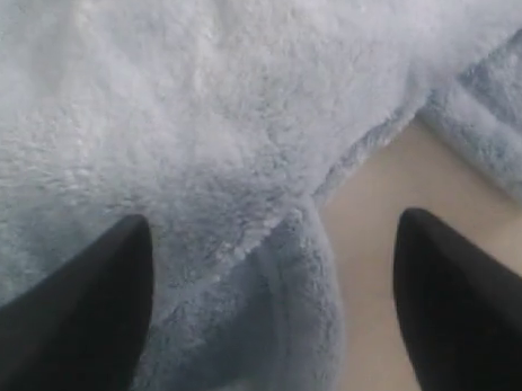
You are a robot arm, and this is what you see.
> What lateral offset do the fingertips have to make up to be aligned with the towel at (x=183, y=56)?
left: 2.6 centimetres
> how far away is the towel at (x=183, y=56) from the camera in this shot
15.1 centimetres
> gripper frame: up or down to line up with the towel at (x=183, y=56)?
up
